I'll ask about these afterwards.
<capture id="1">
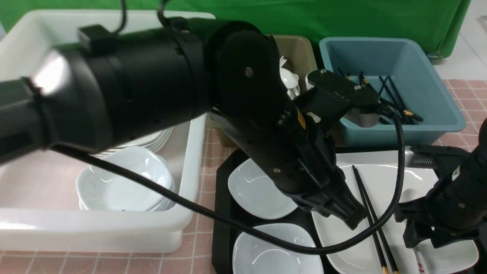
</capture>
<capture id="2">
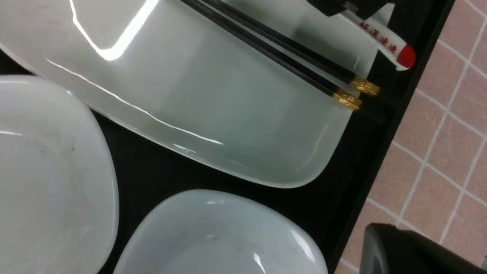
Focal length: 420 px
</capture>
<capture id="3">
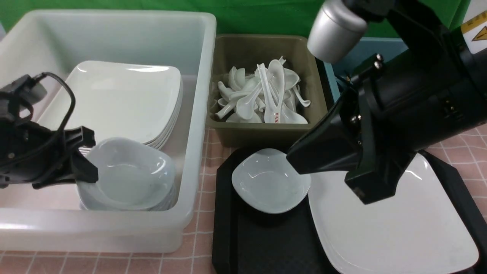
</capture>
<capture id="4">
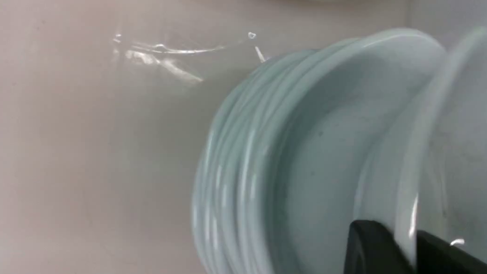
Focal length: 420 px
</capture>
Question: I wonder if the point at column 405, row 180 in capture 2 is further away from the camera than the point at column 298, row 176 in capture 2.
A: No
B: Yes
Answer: B

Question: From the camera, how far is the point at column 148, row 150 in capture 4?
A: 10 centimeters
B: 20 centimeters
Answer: B

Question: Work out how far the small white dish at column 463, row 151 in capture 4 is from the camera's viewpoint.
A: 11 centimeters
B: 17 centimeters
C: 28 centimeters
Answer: B

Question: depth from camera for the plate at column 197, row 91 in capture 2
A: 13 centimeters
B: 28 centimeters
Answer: B

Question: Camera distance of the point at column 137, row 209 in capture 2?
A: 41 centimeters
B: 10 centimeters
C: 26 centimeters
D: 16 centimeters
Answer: C

